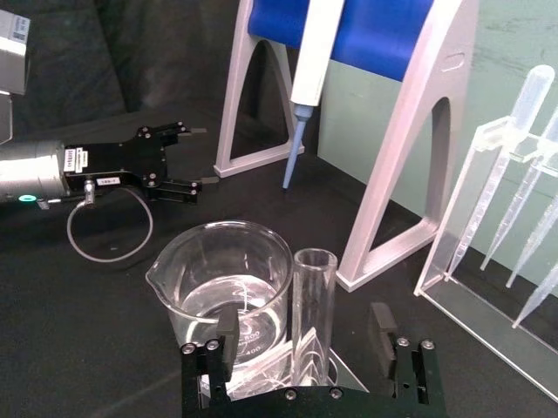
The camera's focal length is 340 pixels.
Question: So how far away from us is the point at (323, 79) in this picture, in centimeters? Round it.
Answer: It's roughly 34 centimeters from the lens.

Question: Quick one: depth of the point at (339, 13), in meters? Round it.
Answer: Depth: 0.31 meters.

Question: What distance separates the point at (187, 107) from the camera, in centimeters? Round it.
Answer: It's roughly 78 centimeters from the lens.

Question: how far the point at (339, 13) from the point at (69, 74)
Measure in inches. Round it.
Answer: Around 23 inches.

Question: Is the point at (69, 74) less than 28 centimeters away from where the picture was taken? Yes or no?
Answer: No.

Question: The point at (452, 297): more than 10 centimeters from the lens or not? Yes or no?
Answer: Yes.

